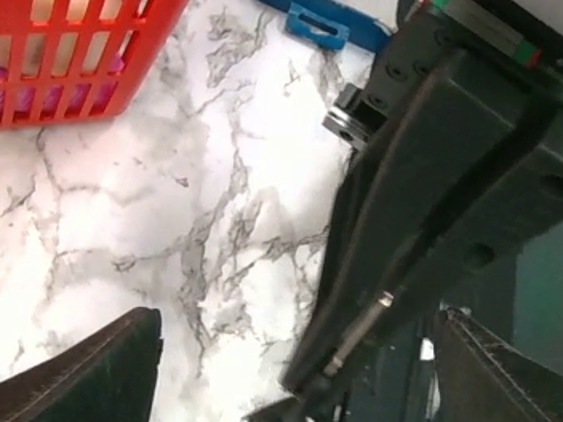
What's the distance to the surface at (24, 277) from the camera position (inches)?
14.0 inches.
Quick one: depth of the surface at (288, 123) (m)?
0.467 metres.
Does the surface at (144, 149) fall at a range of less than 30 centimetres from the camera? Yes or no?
No.
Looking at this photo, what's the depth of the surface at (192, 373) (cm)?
36.8 centimetres.
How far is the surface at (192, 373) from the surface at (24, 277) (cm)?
10.9 centimetres.
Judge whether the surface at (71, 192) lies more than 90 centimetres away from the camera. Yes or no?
No.
